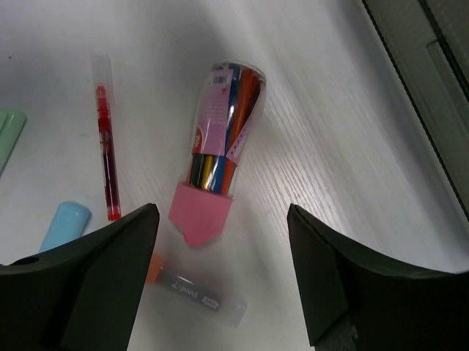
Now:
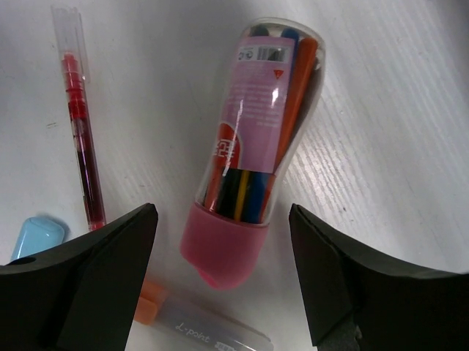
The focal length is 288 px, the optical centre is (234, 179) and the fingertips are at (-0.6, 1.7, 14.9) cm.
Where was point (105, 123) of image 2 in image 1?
[123, 134]
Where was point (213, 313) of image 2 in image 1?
[199, 275]
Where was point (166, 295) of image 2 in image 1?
[164, 261]
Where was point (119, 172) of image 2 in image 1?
[132, 170]
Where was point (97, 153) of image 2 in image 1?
[116, 155]
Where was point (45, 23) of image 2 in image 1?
[85, 65]
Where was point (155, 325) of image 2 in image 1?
[156, 285]
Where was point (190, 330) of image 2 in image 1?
[182, 288]
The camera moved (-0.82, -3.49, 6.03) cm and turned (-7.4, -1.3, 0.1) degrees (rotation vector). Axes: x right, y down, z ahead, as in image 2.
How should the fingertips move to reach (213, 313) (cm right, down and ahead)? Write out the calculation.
Same point in image 1: (199, 275)
Lens distortion: small
Without the rotation = (199, 275) rotated by (7.4, 1.3, -0.1) degrees = (207, 235)
Shift in y = 235 - 313 = -78 px
Pixels from centre = 235 - 179 = 56 px
Depth = (focal length * move down - pixels from centre * move ahead) / shift = (288 * (-3.49) - 56 * 6.03) / (-78) = (-1005.12 - 337.68) / (-78) = -1342.8 / (-78) = 17.2 cm
Right of the camera = (x - centre x) * depth / focal length = (213 - 234) * 17.2 / 288 = -1.3 cm
Down from the camera = (y - centre y) * depth / focal length = (313 - 179) * 17.2 / 288 = 8.0 cm
Offset = (right, down, depth) - fingertips = (-1.3, 8.0, 17.2) - (-0.6, 1.7, 14.9) = (-0.7, 6.3, 2.3) cm
Would the fingertips close on that exact spot? no
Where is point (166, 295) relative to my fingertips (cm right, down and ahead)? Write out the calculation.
Same point in image 1: (164, 261)
Lens distortion: small
Without the rotation = (164, 261) rotated by (7.4, 1.3, -0.1) degrees = (173, 222)
Shift in y = 222 - 295 = -73 px
Pixels from centre = 222 - 179 = 43 px
Depth = (focal length * move down - pixels from centre * move ahead) / shift = (288 * (-3.49) - 43 * 6.03) / (-73) = (-1005.12 - 259.29) / (-73) = -1264.41 / (-73) = 17.3 cm
Right of the camera = (x - centre x) * depth / focal length = (166 - 234) * 17.3 / 288 = -4.1 cm
Down from the camera = (y - centre y) * depth / focal length = (295 - 179) * 17.3 / 288 = 7.0 cm
Offset = (right, down, depth) - fingertips = (-4.1, 7.0, 17.3) - (-0.6, 1.7, 14.9) = (-3.5, 5.3, 2.4) cm
Would the fingertips close on that exact spot? no
